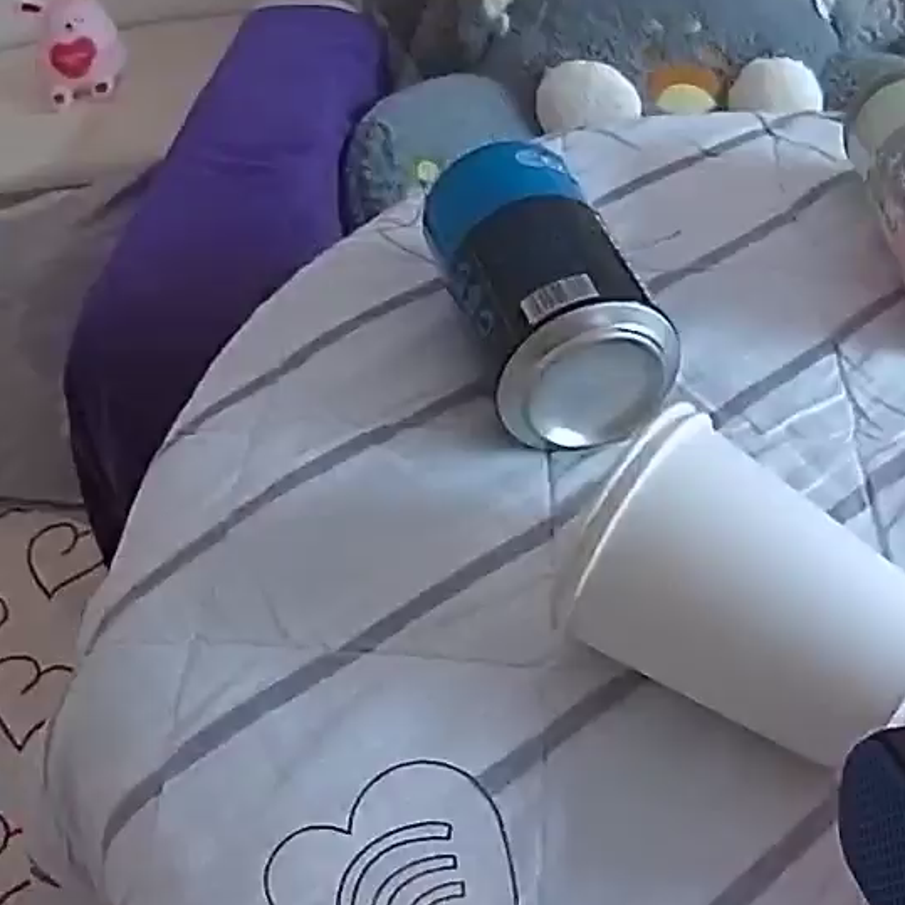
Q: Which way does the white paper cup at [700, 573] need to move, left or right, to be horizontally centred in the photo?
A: left
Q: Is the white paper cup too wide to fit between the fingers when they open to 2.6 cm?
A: yes
